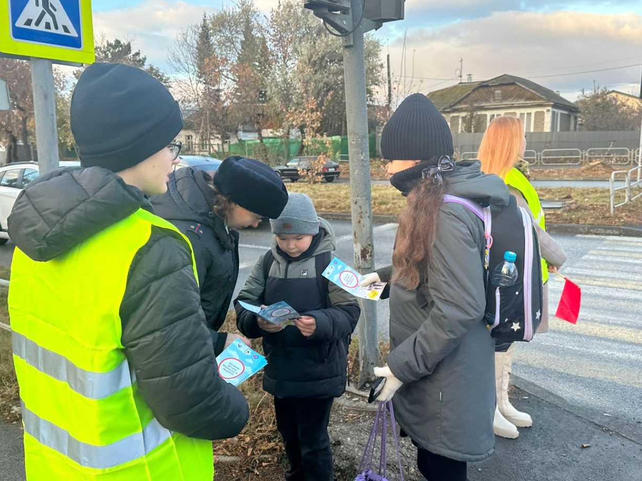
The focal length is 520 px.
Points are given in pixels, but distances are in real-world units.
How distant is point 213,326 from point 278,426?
837 mm

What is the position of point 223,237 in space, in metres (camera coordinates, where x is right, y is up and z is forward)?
(-0.39, 0.01, 2.08)

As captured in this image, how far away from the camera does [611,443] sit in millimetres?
3364

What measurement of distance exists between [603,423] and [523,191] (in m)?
1.79

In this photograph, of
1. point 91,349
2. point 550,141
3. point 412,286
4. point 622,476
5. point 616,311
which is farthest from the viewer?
point 550,141

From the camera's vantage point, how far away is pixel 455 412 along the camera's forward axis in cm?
198

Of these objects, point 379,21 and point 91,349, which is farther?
point 379,21

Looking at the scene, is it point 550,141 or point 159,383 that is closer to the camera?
point 159,383

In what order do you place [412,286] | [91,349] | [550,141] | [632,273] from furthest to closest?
[550,141] → [632,273] → [412,286] → [91,349]

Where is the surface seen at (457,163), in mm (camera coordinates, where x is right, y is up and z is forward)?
(571, 325, 2142)

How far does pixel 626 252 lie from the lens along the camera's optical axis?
9.07 metres

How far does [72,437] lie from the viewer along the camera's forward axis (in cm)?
143

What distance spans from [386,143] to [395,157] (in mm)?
85

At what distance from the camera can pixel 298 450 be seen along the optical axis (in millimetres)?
2715

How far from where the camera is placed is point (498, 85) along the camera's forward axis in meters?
52.6

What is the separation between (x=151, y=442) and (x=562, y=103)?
5830 cm

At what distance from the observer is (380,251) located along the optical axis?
968cm

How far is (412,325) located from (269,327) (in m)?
0.70

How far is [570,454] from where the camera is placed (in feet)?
10.7

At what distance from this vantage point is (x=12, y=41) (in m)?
3.55

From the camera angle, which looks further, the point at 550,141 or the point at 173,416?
the point at 550,141

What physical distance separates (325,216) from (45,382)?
1284 centimetres

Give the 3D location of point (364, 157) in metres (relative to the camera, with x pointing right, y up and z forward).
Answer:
(0.30, 0.58, 3.58)
